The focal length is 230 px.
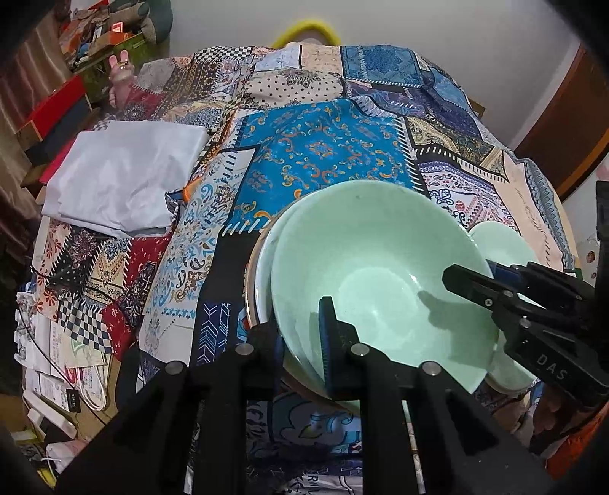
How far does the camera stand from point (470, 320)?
0.121 meters

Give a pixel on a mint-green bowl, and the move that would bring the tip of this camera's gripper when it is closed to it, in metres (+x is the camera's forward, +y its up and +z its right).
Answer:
(381, 273), offset (0.019, 0.016, 0.051)

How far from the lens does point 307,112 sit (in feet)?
0.895

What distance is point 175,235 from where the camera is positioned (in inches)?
9.85

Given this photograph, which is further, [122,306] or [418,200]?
[122,306]

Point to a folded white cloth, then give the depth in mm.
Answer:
(122,175), 372 mm

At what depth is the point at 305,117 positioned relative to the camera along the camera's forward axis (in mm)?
266

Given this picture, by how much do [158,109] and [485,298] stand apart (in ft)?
2.631

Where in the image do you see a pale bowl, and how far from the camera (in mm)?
[264, 273], 105 mm

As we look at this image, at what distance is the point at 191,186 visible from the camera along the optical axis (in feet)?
1.054

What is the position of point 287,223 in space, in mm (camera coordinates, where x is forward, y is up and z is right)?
(114, 11, -8)

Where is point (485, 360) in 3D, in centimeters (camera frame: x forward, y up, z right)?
(9.7, -6.9, 10.9)

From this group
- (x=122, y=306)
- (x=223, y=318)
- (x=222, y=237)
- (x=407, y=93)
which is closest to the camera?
(x=223, y=318)

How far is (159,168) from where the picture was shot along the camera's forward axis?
385 millimetres

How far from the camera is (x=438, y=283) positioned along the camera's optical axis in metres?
0.144

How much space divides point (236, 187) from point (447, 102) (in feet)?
2.060

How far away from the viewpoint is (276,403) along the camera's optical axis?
136 mm

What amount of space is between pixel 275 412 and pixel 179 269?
0.515ft

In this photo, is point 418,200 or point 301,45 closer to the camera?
point 418,200
